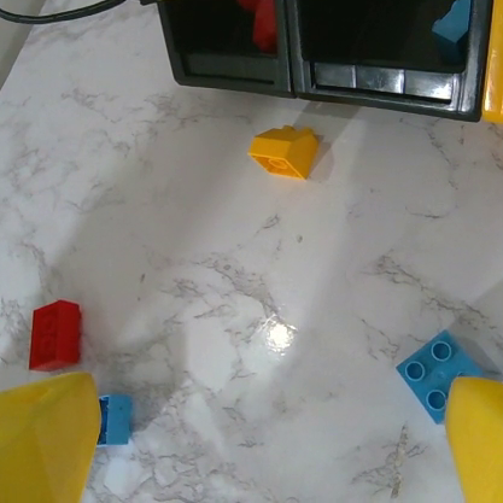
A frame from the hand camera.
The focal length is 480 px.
<question>Which is the more distant of the red lego near [54, 335] and the yellow lego near [285, 151]?</question>
<answer>red lego</answer>
<question>Is the yellow lego near [285, 151]'s width under 0.8 inches?</question>
<answer>No.</answer>
<question>Looking at this photo, what's the depth of the blue lego near [454, 17], in inches? Digits only.</question>
<answer>10.9</answer>
<question>What is the distance between the red lego near [54, 335] and the yellow lego near [285, 151], measured point to point, in inches? Digits only.</question>
<answer>9.0</answer>
